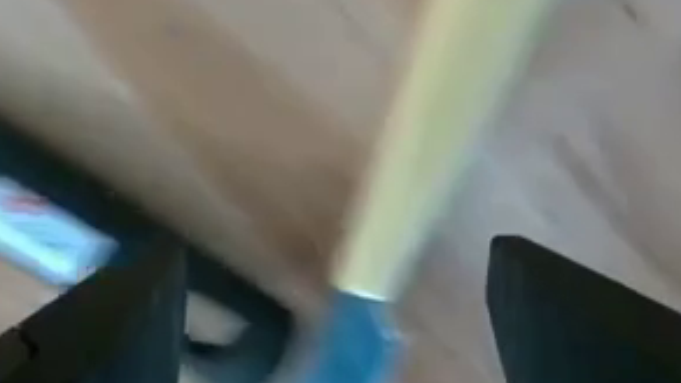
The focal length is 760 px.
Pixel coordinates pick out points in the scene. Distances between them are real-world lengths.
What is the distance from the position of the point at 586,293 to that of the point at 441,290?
0.07 meters

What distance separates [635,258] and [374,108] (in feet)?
0.22

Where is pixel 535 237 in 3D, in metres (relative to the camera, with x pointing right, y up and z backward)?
(0.039, -0.009, -0.159)

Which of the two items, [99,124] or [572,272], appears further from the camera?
[99,124]

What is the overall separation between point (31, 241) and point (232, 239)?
0.124ft

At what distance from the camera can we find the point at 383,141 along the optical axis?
143 mm

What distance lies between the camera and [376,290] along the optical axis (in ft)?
0.46

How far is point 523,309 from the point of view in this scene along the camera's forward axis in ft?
0.32

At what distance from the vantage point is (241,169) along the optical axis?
14.2 cm

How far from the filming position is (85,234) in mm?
134

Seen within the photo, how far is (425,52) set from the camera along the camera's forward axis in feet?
0.42

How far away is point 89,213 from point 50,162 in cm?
1.2

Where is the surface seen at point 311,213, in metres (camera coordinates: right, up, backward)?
(-0.006, -0.004, -0.149)

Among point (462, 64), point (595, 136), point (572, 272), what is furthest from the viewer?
point (595, 136)

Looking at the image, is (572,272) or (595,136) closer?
(572,272)

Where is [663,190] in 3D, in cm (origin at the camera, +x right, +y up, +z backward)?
(6.4, 0.1, -15.8)

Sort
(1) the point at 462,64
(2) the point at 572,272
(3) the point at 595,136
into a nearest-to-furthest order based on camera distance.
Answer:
1. (2) the point at 572,272
2. (1) the point at 462,64
3. (3) the point at 595,136

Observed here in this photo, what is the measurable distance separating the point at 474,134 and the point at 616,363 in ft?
0.20

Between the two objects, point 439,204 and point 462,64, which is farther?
point 439,204

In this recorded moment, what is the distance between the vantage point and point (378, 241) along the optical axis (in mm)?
136

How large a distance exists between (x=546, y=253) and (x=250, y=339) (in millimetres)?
65

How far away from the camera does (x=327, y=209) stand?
149 millimetres

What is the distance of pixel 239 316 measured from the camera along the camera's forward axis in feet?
0.47
